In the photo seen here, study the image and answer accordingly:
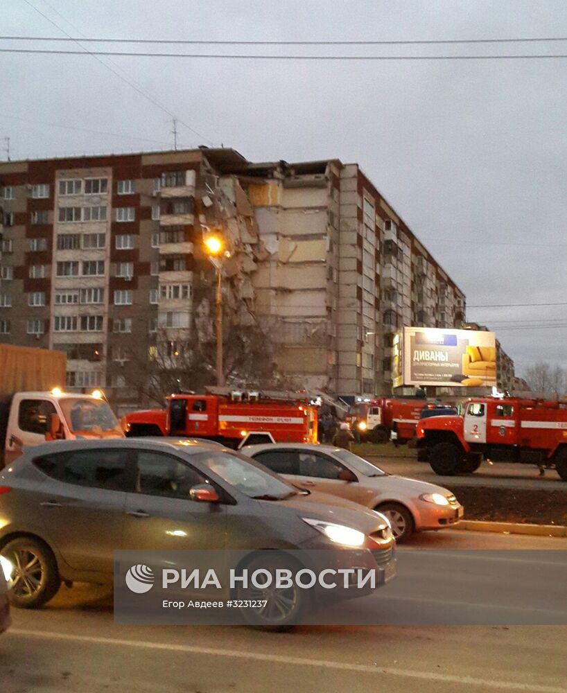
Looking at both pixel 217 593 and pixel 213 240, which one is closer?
pixel 217 593

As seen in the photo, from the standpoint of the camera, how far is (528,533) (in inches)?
512

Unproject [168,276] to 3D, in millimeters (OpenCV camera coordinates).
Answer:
(-9652, -5920, 66125)

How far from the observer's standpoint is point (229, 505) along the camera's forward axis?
6.73 m

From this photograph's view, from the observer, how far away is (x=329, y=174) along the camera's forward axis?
71.4m

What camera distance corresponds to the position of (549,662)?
5934 mm

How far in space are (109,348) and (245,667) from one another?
62.7 meters

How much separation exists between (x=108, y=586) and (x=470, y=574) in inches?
172

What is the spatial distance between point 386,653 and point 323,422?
31784 millimetres

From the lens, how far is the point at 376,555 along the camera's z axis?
6727 mm

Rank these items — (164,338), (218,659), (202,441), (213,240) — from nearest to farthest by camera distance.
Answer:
(218,659)
(202,441)
(213,240)
(164,338)

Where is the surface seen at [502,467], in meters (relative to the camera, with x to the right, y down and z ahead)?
(8.51, 4.69, 30.50)

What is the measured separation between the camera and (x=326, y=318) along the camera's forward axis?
70812mm

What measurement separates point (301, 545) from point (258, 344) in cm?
4530

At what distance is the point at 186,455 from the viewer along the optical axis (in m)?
7.05

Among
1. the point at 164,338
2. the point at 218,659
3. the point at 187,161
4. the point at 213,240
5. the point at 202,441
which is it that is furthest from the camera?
the point at 187,161

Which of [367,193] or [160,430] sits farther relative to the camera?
[367,193]

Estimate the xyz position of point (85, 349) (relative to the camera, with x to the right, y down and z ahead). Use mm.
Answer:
(-17123, 270, 68000)

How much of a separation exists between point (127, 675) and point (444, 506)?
7.04 m

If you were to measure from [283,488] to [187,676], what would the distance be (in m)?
2.31

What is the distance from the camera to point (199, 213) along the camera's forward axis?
214ft

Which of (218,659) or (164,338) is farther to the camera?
(164,338)

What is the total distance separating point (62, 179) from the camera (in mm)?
70750
